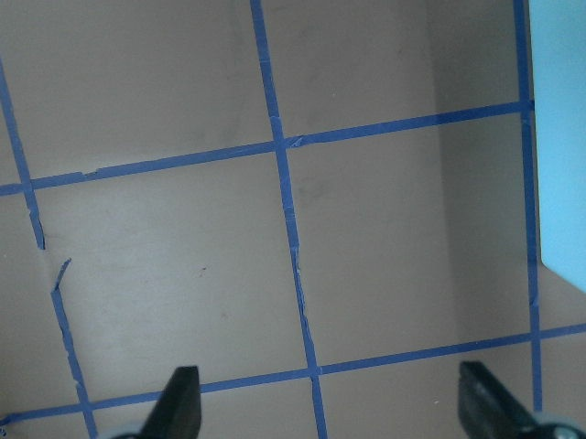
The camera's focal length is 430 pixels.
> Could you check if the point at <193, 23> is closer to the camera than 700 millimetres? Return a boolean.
True
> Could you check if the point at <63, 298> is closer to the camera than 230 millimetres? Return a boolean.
False
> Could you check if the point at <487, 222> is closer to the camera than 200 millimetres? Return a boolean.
False
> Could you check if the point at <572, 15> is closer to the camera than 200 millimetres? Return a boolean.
False
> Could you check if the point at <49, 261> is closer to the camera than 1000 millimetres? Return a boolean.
True
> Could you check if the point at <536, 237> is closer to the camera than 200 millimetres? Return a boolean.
False
